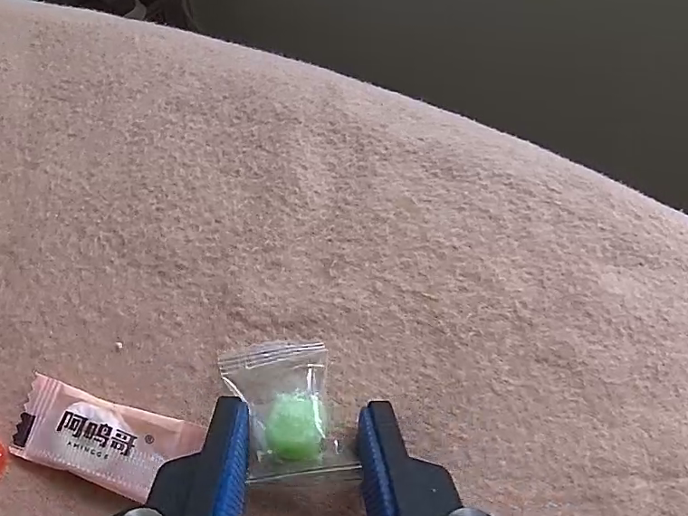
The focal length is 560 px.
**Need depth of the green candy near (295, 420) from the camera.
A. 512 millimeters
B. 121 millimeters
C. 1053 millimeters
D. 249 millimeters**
B

